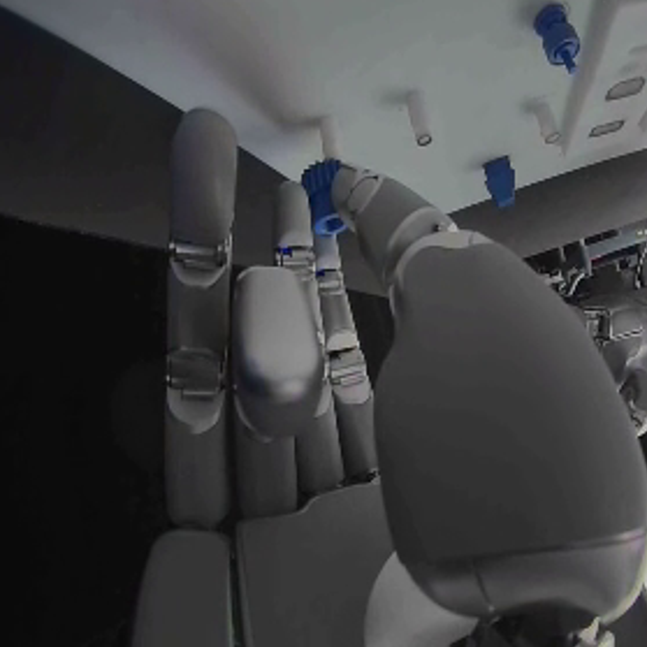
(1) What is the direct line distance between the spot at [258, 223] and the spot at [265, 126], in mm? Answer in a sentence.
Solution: Between the spot at [258, 223] and the spot at [265, 126], the distance is 98 millimeters.
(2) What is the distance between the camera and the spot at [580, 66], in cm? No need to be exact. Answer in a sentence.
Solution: From where the picture was taken, the spot at [580, 66] is about 9 centimeters away.
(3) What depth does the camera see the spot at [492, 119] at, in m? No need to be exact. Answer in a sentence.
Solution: The spot at [492, 119] appears at a camera distance of 0.14 meters.
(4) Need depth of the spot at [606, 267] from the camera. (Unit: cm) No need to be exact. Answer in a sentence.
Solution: From the viewpoint of this photo, the spot at [606, 267] is 112 centimeters away.
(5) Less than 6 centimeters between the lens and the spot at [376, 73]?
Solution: Nope
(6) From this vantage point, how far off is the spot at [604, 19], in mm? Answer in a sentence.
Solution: Relative to the camera, the spot at [604, 19] sits at a depth of 62 millimeters.
